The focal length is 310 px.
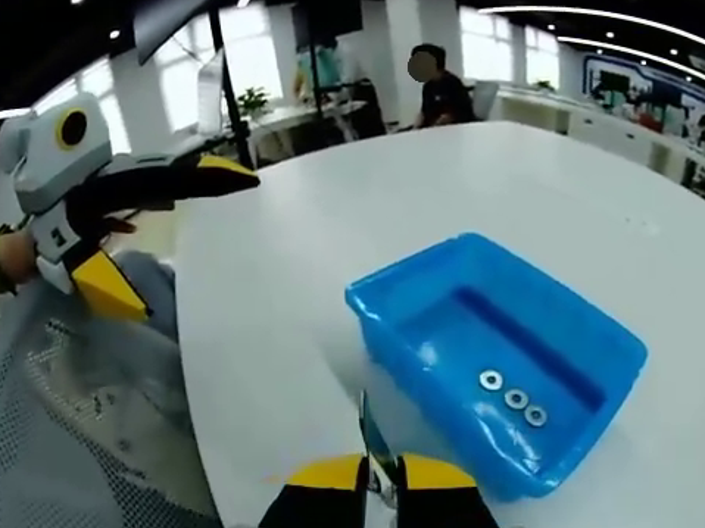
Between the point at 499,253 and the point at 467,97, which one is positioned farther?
the point at 467,97

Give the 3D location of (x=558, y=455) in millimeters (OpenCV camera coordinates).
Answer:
(119, 108, 126)

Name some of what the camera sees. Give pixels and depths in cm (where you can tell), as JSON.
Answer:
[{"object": "container", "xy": [499, 346], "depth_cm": 20.2}, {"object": "tweezers", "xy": [368, 441]}]

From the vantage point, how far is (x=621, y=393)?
0.338 ft

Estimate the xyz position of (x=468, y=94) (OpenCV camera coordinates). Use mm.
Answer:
(705, -1114, 1693)

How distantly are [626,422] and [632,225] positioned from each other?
34.9 centimetres

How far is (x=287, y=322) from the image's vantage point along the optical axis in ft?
0.86

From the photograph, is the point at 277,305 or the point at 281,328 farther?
the point at 277,305

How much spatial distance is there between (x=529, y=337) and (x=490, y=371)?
45 millimetres

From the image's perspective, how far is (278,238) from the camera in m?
0.40

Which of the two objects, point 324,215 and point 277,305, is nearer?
point 277,305

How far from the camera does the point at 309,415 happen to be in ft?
0.61

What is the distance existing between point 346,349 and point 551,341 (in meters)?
0.15

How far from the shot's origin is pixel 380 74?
378.2 centimetres

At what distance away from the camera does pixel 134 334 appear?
22.4 centimetres

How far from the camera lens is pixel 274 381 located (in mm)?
212

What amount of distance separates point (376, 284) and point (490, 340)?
9.5 centimetres

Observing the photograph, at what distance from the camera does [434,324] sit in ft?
0.76
